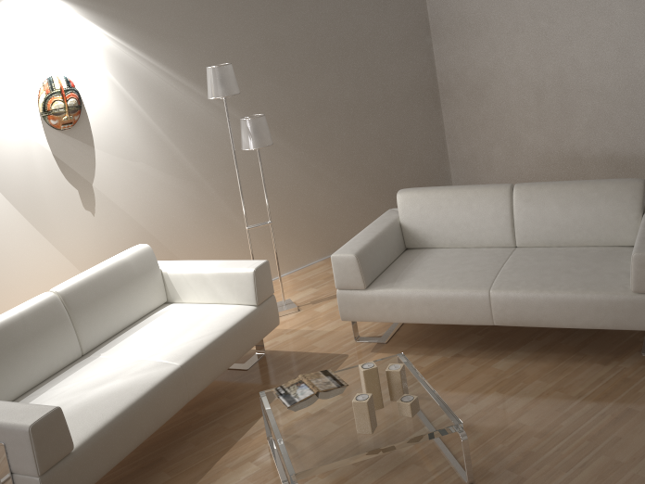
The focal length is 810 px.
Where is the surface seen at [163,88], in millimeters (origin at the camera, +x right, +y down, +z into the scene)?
(-1064, -1019, 5380)

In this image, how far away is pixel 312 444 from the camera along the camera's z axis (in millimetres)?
3382

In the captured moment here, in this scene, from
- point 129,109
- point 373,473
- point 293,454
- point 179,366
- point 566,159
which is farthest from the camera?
point 566,159

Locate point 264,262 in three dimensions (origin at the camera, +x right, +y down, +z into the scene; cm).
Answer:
(-32, 11, 464)

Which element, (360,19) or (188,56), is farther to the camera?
(360,19)

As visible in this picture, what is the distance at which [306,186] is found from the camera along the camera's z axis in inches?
245

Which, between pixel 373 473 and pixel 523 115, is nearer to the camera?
pixel 373 473

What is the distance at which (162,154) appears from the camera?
5.45 m

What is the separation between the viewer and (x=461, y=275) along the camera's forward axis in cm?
443

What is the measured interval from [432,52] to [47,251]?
3578mm

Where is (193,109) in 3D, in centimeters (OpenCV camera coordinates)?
(-89, -90, 554)

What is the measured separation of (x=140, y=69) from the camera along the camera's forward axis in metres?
5.26

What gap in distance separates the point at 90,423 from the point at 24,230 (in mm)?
1808

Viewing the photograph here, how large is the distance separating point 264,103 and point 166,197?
1008mm

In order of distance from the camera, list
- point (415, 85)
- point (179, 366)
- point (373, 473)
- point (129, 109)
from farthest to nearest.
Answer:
point (415, 85) > point (129, 109) > point (179, 366) > point (373, 473)

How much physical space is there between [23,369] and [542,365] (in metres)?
2.48

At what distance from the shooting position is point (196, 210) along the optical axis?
5.67 meters

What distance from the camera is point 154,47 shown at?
5.29 m

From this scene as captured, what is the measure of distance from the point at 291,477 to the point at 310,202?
10.7 ft

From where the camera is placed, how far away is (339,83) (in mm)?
6281

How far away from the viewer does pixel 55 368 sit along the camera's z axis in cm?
411

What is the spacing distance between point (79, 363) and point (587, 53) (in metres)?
3.95

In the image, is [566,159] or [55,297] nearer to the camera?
[55,297]
